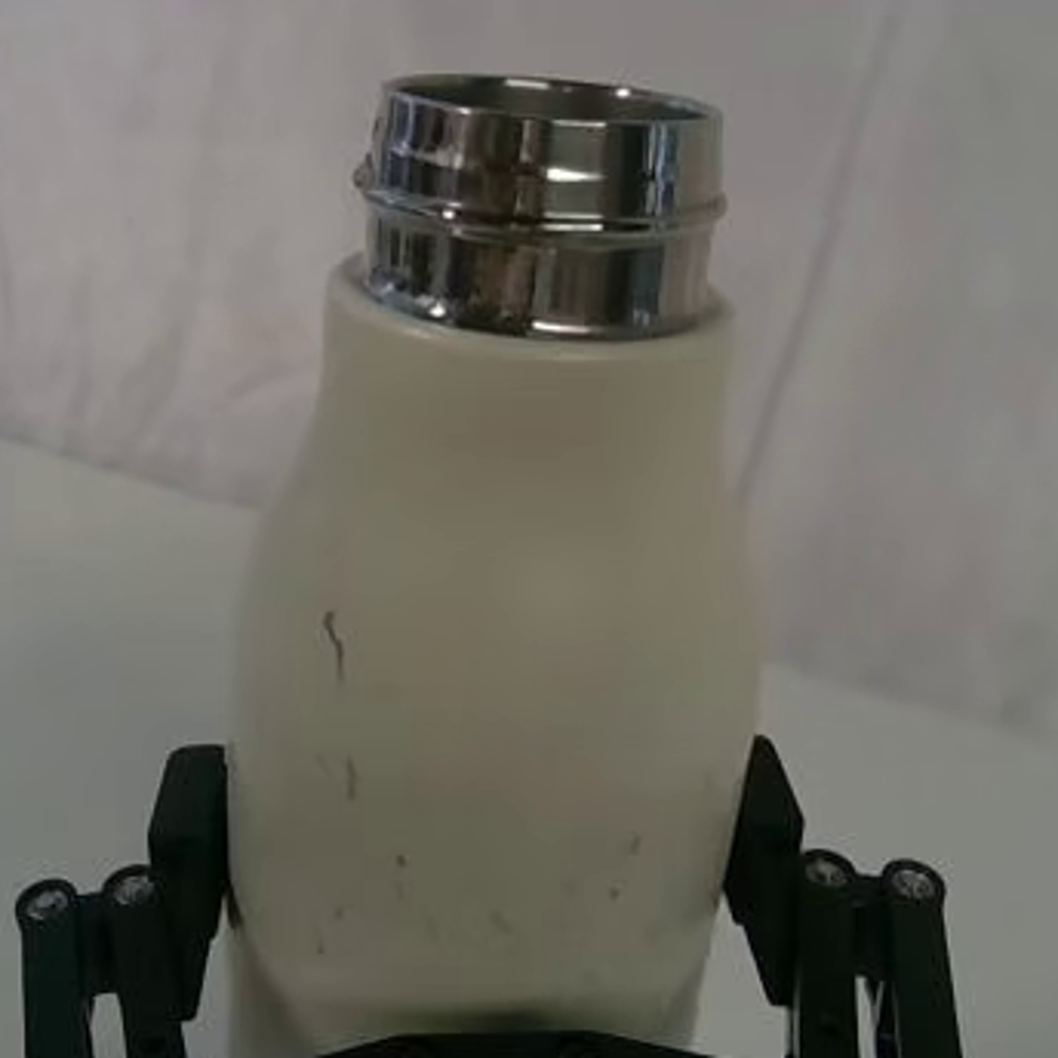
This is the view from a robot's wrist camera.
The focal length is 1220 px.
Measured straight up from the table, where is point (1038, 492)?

6.2 cm

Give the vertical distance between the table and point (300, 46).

18.7 cm

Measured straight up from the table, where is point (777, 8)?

22.1 cm

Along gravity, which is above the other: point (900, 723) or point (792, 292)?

point (792, 292)

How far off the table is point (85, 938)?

13.3 cm

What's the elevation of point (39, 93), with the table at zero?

15.1 cm

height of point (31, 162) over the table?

11.8 cm

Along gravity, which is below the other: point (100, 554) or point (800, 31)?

point (100, 554)

